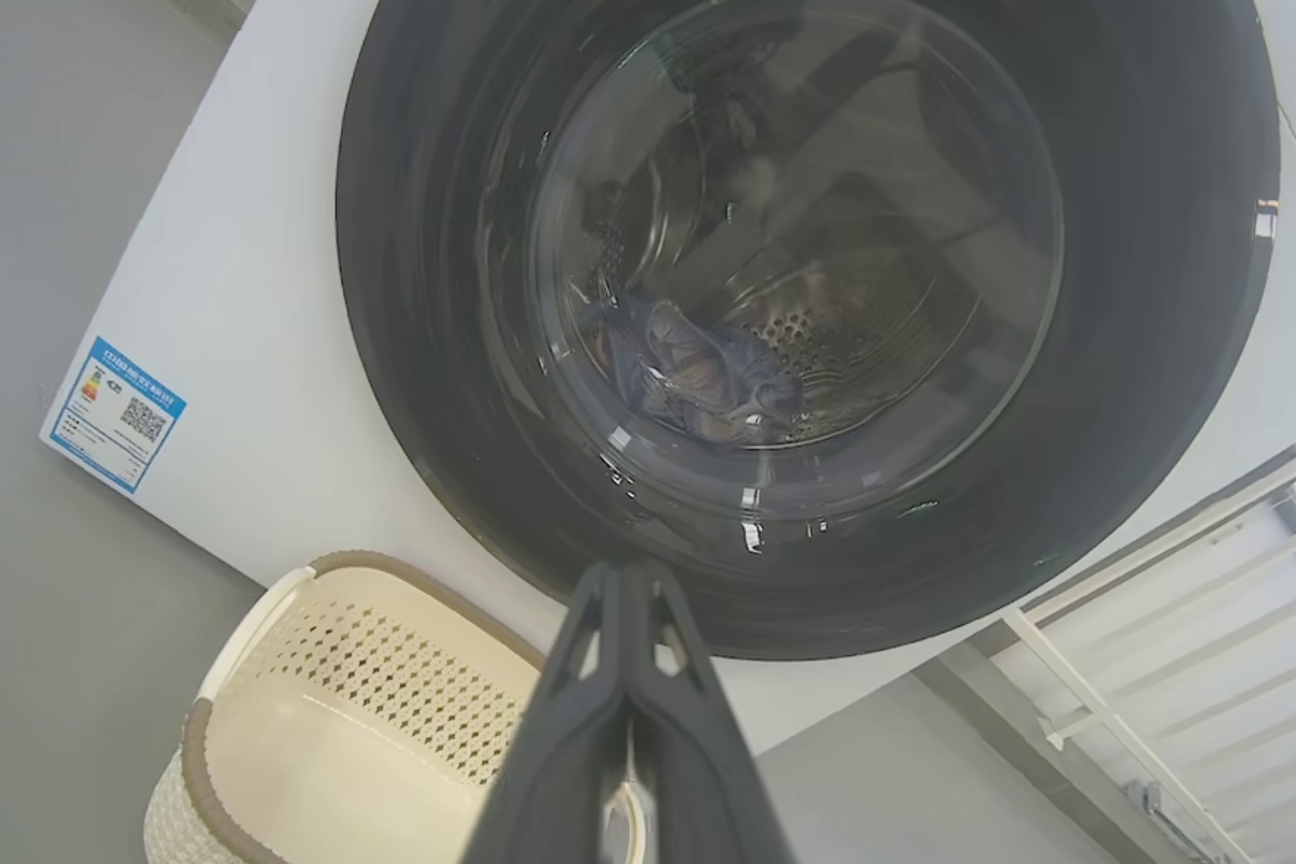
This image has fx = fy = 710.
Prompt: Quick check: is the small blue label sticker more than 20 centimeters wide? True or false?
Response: false

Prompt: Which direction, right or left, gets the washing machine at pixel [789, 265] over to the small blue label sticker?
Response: left

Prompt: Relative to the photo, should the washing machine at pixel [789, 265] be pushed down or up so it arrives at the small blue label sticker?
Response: down

